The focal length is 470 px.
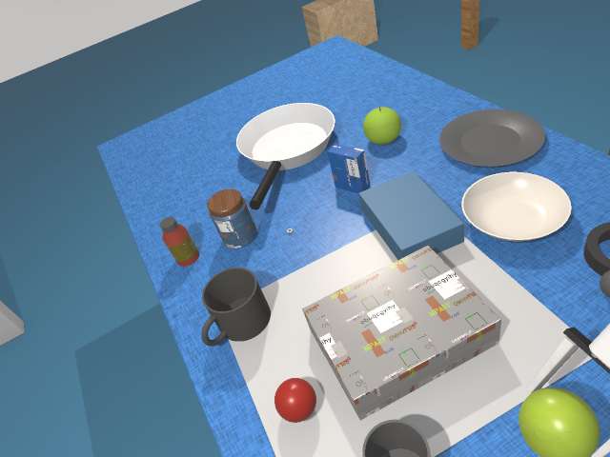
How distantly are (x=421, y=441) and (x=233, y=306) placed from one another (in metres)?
0.395

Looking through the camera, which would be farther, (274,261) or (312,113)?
(312,113)

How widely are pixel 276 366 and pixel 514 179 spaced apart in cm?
53.0

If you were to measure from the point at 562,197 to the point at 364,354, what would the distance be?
1.449 feet

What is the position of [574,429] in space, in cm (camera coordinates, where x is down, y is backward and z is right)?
(18.0, -41.7, 24.1)

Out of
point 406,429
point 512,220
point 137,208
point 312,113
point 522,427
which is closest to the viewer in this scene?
point 522,427

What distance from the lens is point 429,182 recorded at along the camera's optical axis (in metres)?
0.923

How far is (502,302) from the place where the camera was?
27.36 inches

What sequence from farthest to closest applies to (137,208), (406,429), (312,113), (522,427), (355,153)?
(312,113)
(137,208)
(355,153)
(406,429)
(522,427)

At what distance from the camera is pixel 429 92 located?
45.60 inches

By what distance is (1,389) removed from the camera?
5.426ft

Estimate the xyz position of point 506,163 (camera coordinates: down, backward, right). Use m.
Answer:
(-0.125, -0.889, 0.385)

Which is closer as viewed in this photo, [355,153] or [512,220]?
[512,220]

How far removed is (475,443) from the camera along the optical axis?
1.864ft

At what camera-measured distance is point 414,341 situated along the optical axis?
61.6cm

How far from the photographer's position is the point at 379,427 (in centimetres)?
52.7

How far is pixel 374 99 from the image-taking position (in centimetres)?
119.5

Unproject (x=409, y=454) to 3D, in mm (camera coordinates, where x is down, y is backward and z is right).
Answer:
(277, -570, 128)

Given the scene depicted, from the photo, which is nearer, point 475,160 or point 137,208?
point 475,160

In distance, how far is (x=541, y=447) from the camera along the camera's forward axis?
1.417ft

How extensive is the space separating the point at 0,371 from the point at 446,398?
1738 mm

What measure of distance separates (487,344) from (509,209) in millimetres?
286

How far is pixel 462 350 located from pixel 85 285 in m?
1.750
